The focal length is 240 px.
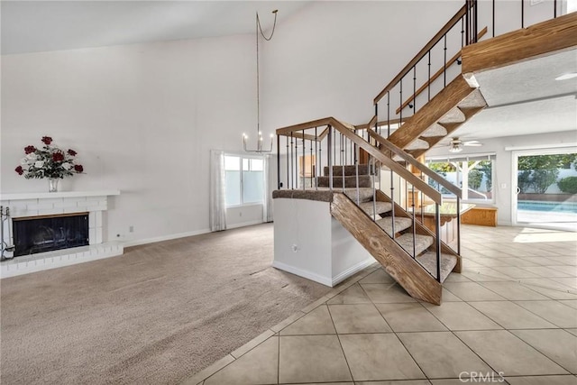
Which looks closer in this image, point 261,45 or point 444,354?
point 444,354

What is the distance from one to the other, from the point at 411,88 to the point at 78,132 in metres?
6.29

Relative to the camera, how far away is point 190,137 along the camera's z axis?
584 centimetres

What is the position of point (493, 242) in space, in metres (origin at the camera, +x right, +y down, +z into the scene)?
(4.01, 0.97, 4.77)

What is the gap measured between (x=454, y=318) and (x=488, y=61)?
229 centimetres

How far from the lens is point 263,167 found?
25.5 ft

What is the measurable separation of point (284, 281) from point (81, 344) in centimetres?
195

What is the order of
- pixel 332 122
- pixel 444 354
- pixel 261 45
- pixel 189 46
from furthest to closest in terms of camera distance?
1. pixel 261 45
2. pixel 189 46
3. pixel 332 122
4. pixel 444 354

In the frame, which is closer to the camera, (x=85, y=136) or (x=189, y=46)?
(x=85, y=136)

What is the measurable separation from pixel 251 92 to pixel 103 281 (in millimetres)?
5969

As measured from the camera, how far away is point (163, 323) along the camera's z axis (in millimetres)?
2209

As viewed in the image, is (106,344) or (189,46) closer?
(106,344)

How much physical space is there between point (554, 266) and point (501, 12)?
4.14m

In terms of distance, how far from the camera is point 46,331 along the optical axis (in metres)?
2.10

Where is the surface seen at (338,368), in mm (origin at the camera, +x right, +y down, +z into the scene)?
(333, 1170, 1623)

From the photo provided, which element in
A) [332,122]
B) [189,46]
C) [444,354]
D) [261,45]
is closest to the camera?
[444,354]

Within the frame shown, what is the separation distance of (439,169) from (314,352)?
304 inches

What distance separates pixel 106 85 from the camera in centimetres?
461

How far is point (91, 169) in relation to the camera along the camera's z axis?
4.47m

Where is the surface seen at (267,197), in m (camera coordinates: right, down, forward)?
(-0.68, 0.14, 7.80)

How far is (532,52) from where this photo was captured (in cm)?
196

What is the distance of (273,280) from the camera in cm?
309

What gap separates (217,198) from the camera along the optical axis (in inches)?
248
